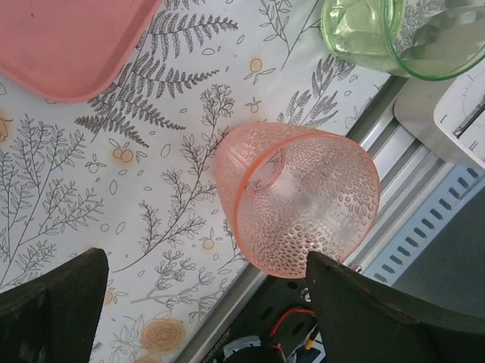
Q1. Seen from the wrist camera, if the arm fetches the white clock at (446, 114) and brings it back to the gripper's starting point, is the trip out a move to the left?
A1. no

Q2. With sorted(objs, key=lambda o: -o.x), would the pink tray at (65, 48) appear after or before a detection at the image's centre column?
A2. after

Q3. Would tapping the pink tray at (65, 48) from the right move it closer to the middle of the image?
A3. no

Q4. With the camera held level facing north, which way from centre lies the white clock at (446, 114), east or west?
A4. east

